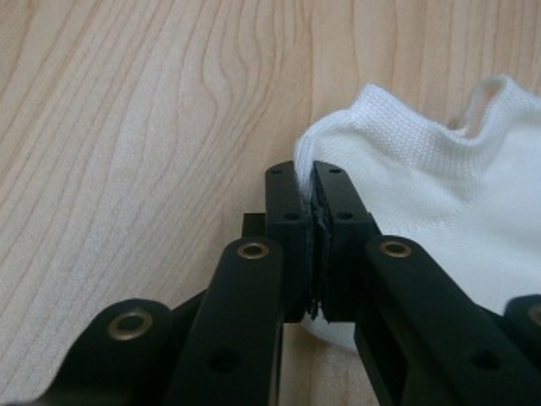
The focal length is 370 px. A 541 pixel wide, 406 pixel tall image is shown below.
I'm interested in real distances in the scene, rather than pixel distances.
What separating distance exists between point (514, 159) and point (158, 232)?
11.2cm

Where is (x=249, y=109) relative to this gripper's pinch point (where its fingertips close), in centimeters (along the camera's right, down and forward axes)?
(-2.0, -3.4, 1.6)

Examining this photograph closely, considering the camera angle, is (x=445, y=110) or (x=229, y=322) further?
(x=445, y=110)

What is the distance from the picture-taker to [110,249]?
112mm

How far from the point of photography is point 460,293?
6.2 centimetres

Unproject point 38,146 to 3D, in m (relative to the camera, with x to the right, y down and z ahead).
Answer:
(-0.075, -0.018, 0.120)

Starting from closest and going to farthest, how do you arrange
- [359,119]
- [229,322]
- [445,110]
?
[229,322] < [359,119] < [445,110]

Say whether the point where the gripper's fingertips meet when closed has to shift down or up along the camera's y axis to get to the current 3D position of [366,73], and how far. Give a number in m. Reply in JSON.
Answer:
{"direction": "up", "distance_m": 0.049}

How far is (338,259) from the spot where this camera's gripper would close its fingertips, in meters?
0.033

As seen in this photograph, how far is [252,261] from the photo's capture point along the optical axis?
0.237ft

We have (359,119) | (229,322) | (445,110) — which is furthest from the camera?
(445,110)

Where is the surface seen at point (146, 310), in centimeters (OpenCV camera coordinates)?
(-2.1, 1.8, 6.3)

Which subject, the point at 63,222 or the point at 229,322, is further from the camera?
the point at 63,222

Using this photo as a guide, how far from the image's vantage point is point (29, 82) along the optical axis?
12.6cm

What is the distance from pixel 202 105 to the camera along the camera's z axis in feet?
0.414

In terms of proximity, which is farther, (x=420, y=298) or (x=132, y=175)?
(x=132, y=175)

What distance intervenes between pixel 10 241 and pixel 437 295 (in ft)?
0.383

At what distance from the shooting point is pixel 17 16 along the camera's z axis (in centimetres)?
13.3

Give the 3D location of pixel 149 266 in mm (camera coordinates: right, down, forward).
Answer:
(-36, 19, 111)

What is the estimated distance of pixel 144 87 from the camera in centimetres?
12.7

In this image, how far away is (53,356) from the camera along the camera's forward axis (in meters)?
0.103

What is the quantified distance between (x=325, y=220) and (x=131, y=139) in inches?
2.87

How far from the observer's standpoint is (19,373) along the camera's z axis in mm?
101

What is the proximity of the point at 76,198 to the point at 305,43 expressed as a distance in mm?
95

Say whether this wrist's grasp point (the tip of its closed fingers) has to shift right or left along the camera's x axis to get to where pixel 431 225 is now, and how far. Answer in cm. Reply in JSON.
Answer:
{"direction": "right", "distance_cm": 3.4}

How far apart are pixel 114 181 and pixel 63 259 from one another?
2.7cm
